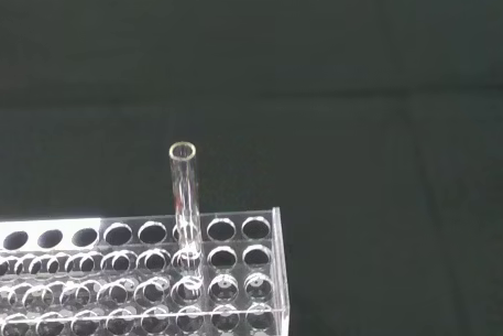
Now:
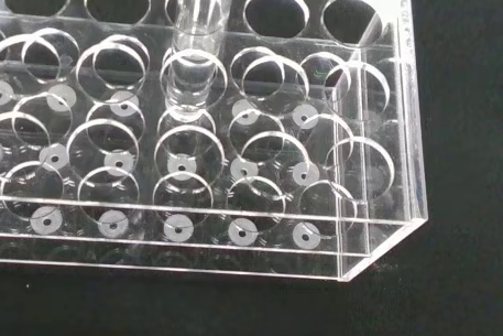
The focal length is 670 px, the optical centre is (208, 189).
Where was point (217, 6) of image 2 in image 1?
[194, 229]
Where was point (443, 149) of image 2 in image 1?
[333, 288]
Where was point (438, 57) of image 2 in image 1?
[328, 241]
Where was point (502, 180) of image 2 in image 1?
[367, 300]
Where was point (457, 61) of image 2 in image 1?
[338, 242]
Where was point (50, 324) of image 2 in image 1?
out of view
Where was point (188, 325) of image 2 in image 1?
out of view
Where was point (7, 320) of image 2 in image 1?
out of view
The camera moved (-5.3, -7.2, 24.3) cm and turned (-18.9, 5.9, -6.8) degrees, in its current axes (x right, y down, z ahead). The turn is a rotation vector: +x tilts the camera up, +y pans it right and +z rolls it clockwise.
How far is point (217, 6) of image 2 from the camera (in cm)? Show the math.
Same point in image 1: (194, 229)
Lens distortion: small
Without the rotation = (194, 229) rotated by (18.9, -5.9, 6.8) degrees = (131, -3)
Shift in x = 131 - 217 = -86 px
Pixels from centre = 131 - 208 = -77 px
Depth = (focal length * move right - pixels from centre * move ahead) / shift = (670 * (-5.3) - (-77) * 24.3) / (-86) = (-3551 - (-1871.1)) / (-86) = -1679.9 / (-86) = 19.5 cm
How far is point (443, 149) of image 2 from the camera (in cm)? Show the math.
Same point in image 1: (333, 288)
Lens distortion: small
Without the rotation = (333, 288) rotated by (18.9, -5.9, 6.8) degrees = (263, 75)
Shift in x = 263 - 443 = -180 px
Pixels from centre = 263 - 208 = 55 px
Depth = (focal length * move right - pixels from centre * move ahead) / shift = (670 * (-5.3) - 55 * 24.3) / (-180) = (-3551 - 1336.5) / (-180) = -4887.5 / (-180) = 27.2 cm
